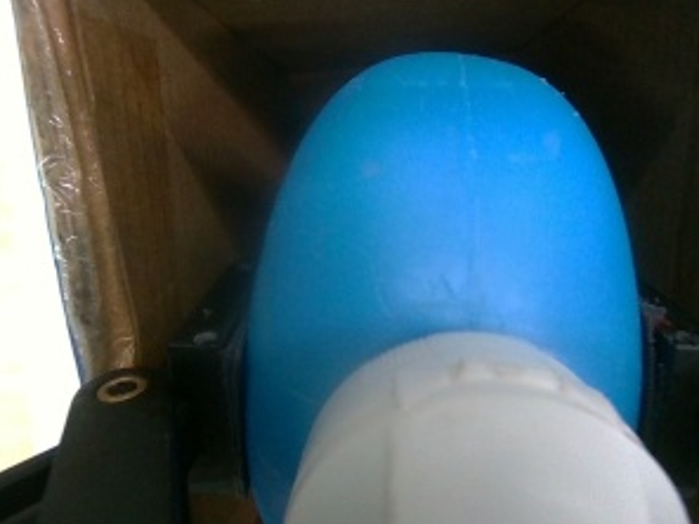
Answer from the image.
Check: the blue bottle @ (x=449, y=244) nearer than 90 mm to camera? yes
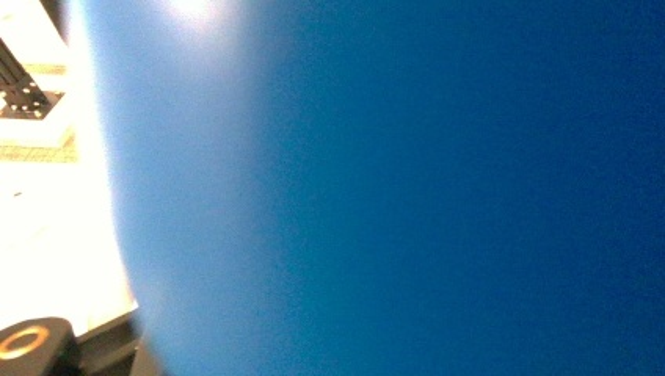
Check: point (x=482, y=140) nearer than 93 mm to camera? yes
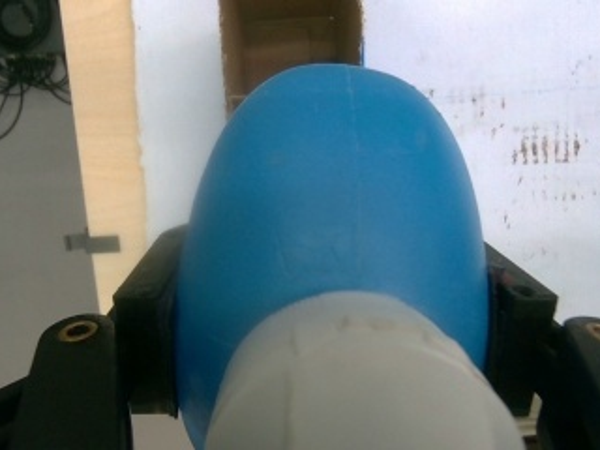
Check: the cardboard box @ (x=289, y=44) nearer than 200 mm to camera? no
